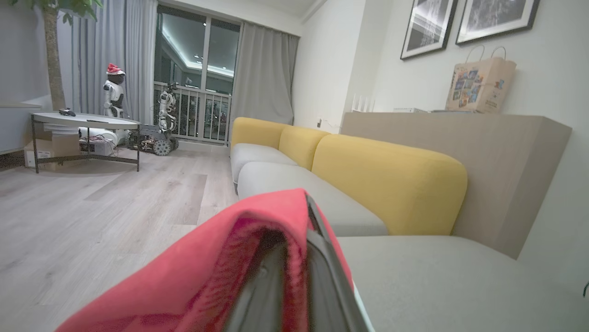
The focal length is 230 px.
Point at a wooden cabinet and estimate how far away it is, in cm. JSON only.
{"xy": [460, 139], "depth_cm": 104.1}
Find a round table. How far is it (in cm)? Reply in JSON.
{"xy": [82, 121], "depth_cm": 175.1}
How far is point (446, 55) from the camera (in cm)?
152.4
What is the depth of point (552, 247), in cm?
84.8
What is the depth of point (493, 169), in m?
0.89
